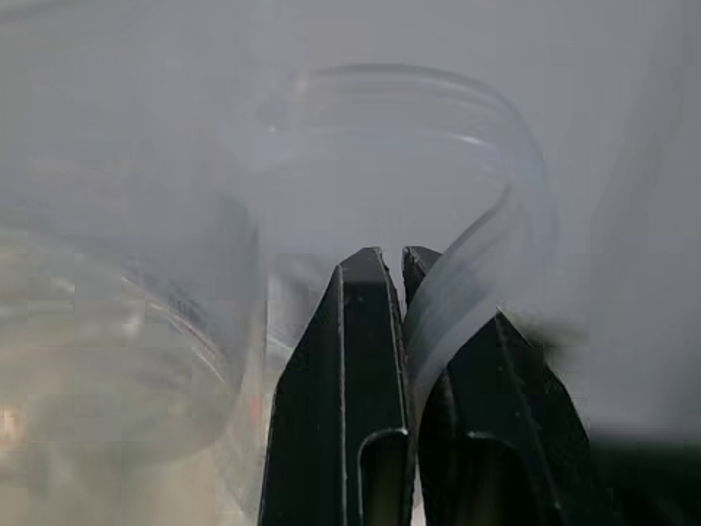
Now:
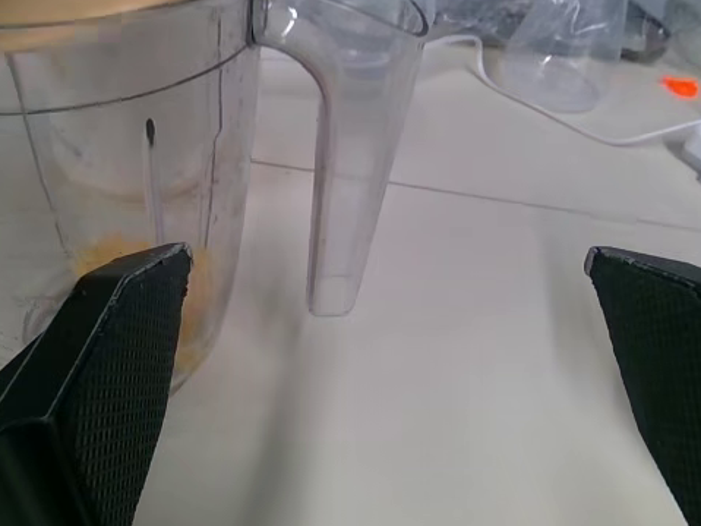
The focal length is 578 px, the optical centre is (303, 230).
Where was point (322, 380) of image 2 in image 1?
out of view
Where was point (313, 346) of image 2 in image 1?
out of view
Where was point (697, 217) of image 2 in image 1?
out of view
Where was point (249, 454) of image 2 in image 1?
out of view
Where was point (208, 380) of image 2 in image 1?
out of view
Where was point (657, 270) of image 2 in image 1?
on the gripper
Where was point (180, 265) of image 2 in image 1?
on the gripper
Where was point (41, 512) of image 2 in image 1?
on the gripper
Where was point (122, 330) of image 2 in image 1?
on the gripper
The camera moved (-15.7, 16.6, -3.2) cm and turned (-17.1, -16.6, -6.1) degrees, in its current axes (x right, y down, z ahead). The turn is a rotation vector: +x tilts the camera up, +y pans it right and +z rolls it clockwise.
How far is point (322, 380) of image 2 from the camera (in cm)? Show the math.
Same point in image 1: out of view, so can't triangulate
Depth by eye ≈ 26.4 cm
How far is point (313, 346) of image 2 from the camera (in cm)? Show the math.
Same point in image 1: out of view, so can't triangulate
Depth by eye ≈ 27.7 cm
